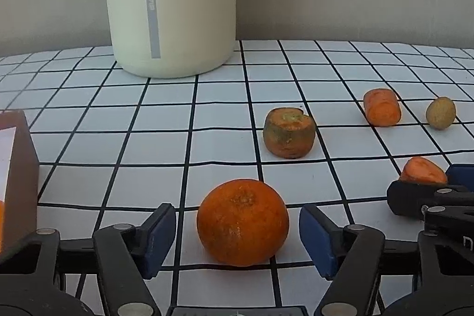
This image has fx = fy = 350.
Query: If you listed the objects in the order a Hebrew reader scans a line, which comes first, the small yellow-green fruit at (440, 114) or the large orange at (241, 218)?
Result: The small yellow-green fruit.
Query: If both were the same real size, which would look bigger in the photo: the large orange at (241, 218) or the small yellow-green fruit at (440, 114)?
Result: The large orange.
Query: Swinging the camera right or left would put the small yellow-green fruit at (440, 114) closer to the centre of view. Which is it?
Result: Right.
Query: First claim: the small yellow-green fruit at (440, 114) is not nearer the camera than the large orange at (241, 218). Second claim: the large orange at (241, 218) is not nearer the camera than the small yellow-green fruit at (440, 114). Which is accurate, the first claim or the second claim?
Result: The first claim.
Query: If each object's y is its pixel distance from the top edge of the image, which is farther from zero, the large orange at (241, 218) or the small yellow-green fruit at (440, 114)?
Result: The large orange.
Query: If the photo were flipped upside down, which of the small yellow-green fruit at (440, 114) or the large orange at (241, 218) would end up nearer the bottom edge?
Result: The small yellow-green fruit.
